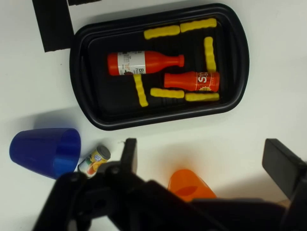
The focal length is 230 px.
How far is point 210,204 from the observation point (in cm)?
9.3

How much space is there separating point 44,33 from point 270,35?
34.1cm

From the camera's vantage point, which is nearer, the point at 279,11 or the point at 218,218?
the point at 218,218

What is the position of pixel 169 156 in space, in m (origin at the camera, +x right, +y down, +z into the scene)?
(0.027, 0.069, 0.396)

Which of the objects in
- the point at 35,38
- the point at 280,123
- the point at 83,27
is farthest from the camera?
the point at 280,123

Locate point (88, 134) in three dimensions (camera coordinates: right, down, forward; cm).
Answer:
(-10.6, 3.1, 38.5)

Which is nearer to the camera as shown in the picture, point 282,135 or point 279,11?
point 279,11

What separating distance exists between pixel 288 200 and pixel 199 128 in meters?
0.21

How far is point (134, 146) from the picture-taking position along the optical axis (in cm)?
14.3

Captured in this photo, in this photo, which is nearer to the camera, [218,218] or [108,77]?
[218,218]

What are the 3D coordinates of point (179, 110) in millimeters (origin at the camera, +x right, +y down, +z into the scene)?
(40, -8, 355)

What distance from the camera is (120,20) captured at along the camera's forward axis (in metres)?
0.33

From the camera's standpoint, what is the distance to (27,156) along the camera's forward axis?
12.92 inches

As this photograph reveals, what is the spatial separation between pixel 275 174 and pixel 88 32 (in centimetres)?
29.3

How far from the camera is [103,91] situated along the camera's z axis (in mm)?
368

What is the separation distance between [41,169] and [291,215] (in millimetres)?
324

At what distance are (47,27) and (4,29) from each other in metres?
0.06

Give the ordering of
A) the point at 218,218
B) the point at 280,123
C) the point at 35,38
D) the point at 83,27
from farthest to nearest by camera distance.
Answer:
the point at 280,123, the point at 35,38, the point at 83,27, the point at 218,218

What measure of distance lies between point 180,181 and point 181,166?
4.6 centimetres

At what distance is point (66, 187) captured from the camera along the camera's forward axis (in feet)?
0.33

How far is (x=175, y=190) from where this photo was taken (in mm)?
333

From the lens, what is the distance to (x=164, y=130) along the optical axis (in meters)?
0.39

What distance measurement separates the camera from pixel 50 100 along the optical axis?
0.37m
